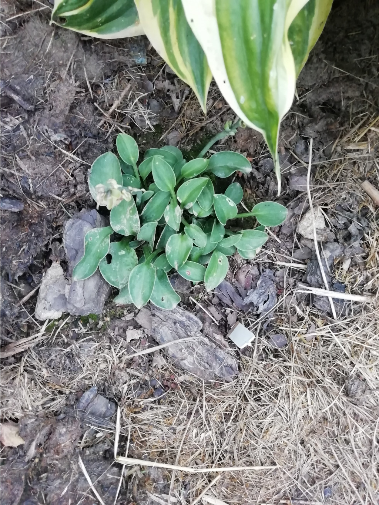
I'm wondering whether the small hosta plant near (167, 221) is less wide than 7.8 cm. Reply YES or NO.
NO
